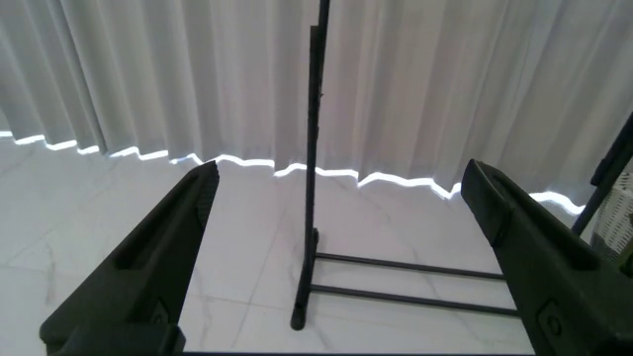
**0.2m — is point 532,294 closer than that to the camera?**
Yep.

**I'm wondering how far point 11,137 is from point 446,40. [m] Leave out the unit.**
2.21

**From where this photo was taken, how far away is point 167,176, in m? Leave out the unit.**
1.48

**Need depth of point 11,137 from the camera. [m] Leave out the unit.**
1.67

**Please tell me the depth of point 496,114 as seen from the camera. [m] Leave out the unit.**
1.34

